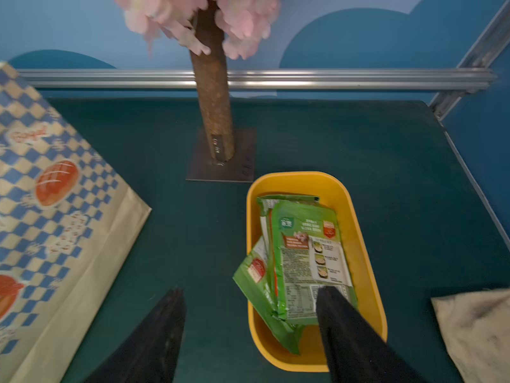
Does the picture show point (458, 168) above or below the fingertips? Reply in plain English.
Point (458, 168) appears above the fingertips in the picture.

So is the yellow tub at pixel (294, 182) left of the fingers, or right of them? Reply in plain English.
Relative to my fingers, the yellow tub at pixel (294, 182) is on my right.

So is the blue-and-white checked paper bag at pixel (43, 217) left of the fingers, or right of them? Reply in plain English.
Relative to my fingers, the blue-and-white checked paper bag at pixel (43, 217) is on my left.

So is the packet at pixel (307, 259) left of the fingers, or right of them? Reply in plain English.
Relative to my fingers, the packet at pixel (307, 259) is on my right.

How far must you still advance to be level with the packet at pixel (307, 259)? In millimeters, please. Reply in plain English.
The along-axis distance from the fingertips to the packet at pixel (307, 259) works out to 174 mm.

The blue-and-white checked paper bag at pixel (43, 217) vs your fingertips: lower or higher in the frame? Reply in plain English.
In the frame, the blue-and-white checked paper bag at pixel (43, 217) appears higher than the fingertips.

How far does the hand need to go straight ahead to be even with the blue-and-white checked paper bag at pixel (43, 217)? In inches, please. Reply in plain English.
Counting only the direction the gripper points, the blue-and-white checked paper bag at pixel (43, 217) is ahead of the jaw tips by 5.0 in.

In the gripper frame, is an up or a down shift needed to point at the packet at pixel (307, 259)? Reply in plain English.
In the end effector's frame, pointing straight at the packet at pixel (307, 259) requires the gripper to move down.

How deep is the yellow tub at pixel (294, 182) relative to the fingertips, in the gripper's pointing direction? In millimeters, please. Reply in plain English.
Looking down the gripper's axis, the fingertips are behind the yellow tub at pixel (294, 182) by 277 mm.

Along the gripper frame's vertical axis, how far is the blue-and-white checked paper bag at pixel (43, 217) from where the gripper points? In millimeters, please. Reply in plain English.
The up/down offset of the blue-and-white checked paper bag at pixel (43, 217) from the tool axis, in gripper coordinates, is 50 mm down.

